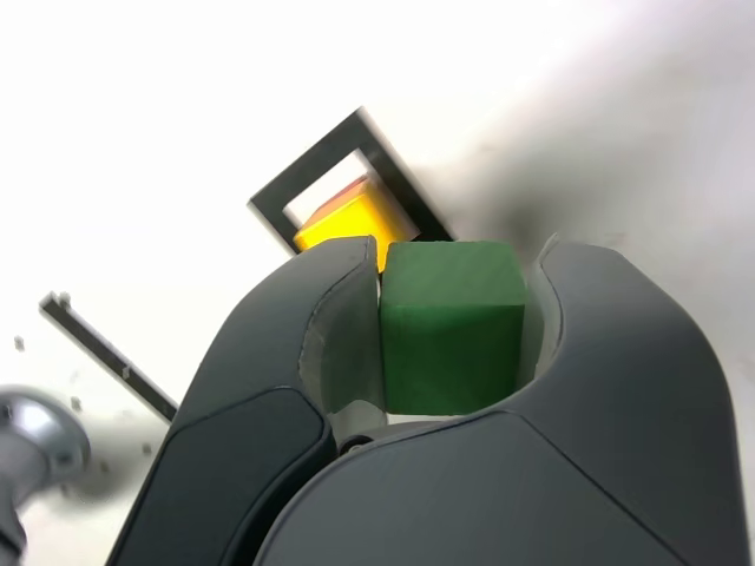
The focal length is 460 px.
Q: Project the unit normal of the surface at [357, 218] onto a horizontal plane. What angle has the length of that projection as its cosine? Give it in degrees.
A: about 84°
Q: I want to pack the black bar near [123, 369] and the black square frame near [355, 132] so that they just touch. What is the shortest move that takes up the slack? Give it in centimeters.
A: about 17.1 cm
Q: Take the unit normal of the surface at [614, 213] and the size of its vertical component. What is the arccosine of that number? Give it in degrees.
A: about 0°
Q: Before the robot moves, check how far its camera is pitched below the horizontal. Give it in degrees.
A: about 67°
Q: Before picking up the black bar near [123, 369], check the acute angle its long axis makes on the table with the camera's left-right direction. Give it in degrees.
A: about 53°
